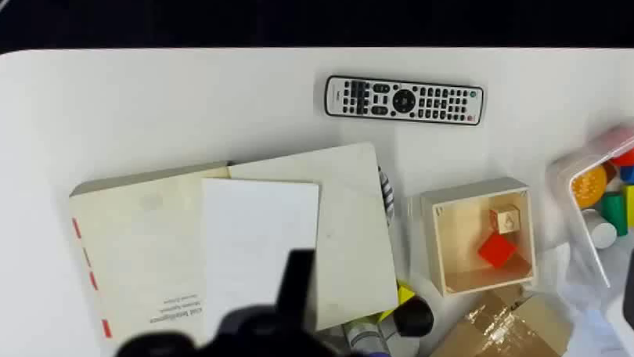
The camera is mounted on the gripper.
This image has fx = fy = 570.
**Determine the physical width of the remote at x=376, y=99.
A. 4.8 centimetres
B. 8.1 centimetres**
A

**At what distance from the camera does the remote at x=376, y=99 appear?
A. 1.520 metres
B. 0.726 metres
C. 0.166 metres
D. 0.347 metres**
B

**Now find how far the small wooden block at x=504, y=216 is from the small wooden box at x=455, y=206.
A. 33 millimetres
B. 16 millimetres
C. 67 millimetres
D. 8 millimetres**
C

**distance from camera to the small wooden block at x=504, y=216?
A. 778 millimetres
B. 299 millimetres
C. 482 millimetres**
A

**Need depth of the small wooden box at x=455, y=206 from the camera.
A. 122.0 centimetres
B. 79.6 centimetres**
B

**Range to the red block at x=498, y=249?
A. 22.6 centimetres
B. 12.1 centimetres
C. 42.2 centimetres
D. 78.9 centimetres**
D

